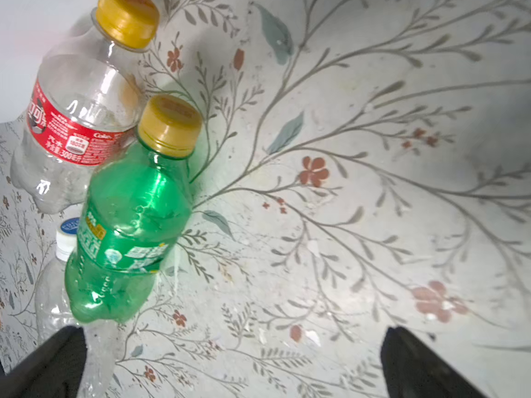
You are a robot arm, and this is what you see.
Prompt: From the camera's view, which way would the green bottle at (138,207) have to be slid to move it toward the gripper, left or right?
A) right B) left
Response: A

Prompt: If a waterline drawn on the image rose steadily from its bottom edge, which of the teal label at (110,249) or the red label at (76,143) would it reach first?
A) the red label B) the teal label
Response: B

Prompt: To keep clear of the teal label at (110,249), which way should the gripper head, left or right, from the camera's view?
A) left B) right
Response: B

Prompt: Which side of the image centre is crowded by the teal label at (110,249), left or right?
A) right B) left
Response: B

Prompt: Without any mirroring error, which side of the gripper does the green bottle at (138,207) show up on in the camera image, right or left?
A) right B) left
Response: B

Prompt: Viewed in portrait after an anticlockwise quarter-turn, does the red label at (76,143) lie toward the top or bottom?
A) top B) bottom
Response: B

